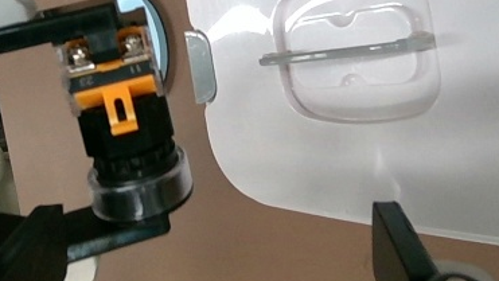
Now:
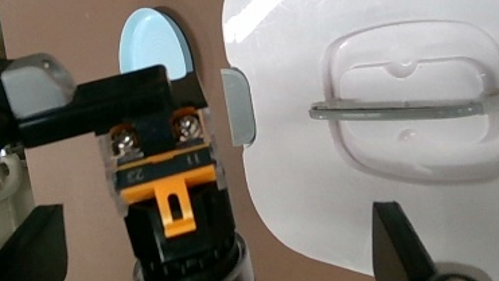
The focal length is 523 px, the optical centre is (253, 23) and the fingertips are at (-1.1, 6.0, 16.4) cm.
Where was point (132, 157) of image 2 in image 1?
[84, 68]
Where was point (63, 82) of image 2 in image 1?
[27, 4]
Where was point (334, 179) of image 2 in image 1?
[285, 127]
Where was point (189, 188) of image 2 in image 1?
[133, 95]
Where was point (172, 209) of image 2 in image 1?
[118, 111]
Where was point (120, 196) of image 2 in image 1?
[74, 100]
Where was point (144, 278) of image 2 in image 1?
[96, 178]
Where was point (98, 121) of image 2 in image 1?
[55, 33]
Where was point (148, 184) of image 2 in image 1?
[97, 89]
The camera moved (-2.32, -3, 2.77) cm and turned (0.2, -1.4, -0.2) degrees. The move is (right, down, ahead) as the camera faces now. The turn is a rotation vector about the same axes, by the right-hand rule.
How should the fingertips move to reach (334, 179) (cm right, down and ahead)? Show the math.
Same point in image 1: (285, 127)
Lens distortion: small
Corrected for the turn = (285, 127) rotated by (-0.2, 1.4, 0.2) degrees = (298, 129)
Shift in y = 129 - 179 = -50 px
Pixels from centre = 129 - 23 = 106 px
Depth = (focal length × move down - pixels from centre × move ahead) / shift = (523 × (-3) - 106 × 2.77) / (-50) = (-1569 - 293.62) / (-50) = -1862.62 / (-50) = 37.3 cm
Right of the camera = (x - centre x) × depth / focal length = (334 - 253) × 37.3 / 523 = 5.8 cm
Down from the camera = (y - centre y) × depth / focal length = (179 - 23) × 37.3 / 523 = 11.1 cm
From the fingertips = (right, down, depth) - fingertips = (5.8, 11.1, 37.3) - (-1.1, 6.0, 16.4) = (6.9, 5.1, 20.9) cm
Is that point where the fingertips would close? no
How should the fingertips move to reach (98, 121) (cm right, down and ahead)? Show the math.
Same point in image 1: (55, 33)
Lens distortion: small
Corrected for the turn = (55, 33) rotated by (-0.2, 1.4, 0.2) degrees = (69, 34)
Shift in y = 34 - 121 = -87 px
Pixels from centre = 34 - 23 = 11 px
Depth = (focal length × move down - pixels from centre × move ahead) / shift = (523 × (-3) - 11 × 2.77) / (-87) = (-1569 - 30.47) / (-87) = -1599.47 / (-87) = 18.4 cm
Right of the camera = (x - centre x) × depth / focal length = (98 - 253) × 18.4 / 523 = -5.5 cm
Down from the camera = (y - centre y) × depth / focal length = (121 - 23) × 18.4 / 523 = 3.4 cm
From the fingertips = (right, down, depth) - fingertips = (-5.5, 3.4, 18.4) - (-1.1, 6.0, 16.4) = (-4.4, -2.6, 2.0) cm
Is that point where the fingertips would close? no
